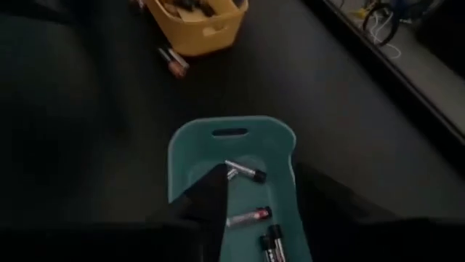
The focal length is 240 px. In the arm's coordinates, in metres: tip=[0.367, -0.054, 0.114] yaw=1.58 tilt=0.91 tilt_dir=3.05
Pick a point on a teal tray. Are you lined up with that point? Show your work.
Teal tray: at (260, 148)
Spot straight below the gripper: (228, 222)
Offset right in the image: about 0.027 m
Offset up in the image: about 0.064 m
Image right, in the arm's axes = (cos(yaw), sin(yaw)) = (cos(1.58), sin(1.58)) = (-0.009, 1.000)
Image up, in the arm's axes = (-sin(yaw), cos(yaw)) = (-1.000, -0.009)
Move = offset right * image right + offset up * image up = 0.027 * (-0.009, 1.000) + 0.064 * (-1.000, -0.009) = (-0.064, 0.026) m
Goal = tip + move = (0.367, -0.054) + (-0.064, 0.026) = (0.303, -0.028) m
Distance to move = sqrt((-0.064)^2 + 0.026^2) = 0.069 m
Lined up (within 0.02 m)? 0.069 >= 0.02, so no
